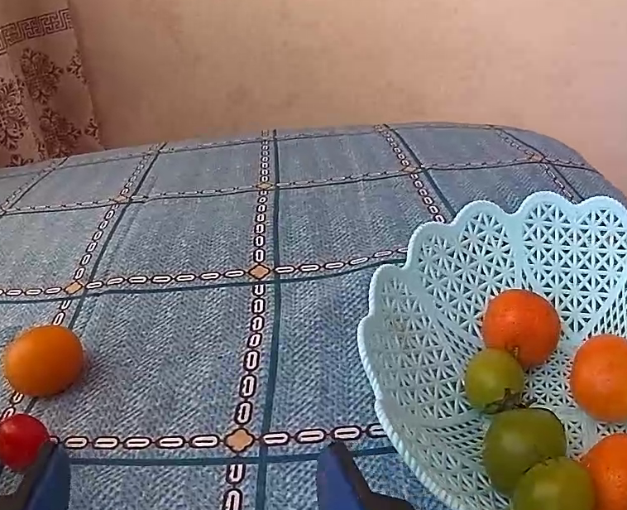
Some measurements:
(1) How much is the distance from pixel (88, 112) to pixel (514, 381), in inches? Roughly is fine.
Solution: About 45 inches.
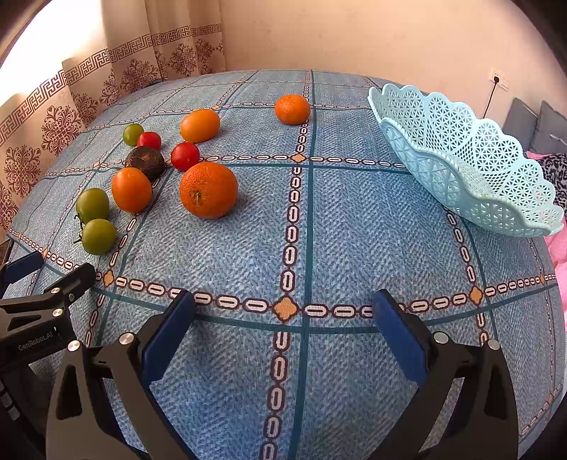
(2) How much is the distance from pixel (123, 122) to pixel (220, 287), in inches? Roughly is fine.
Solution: About 14 inches.
